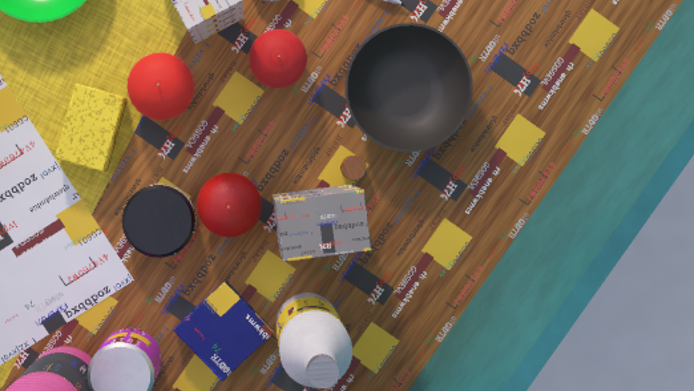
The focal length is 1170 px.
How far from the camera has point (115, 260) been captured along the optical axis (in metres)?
1.374

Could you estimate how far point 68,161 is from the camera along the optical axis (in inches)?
52.46

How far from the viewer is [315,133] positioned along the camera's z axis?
138.8cm

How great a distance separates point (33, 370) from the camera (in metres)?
1.232

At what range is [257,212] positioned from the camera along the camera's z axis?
1.335 metres

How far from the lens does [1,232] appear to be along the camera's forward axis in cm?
136.1

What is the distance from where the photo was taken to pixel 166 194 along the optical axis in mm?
1342

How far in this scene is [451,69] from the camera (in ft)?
4.522

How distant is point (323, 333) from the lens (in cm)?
118.1
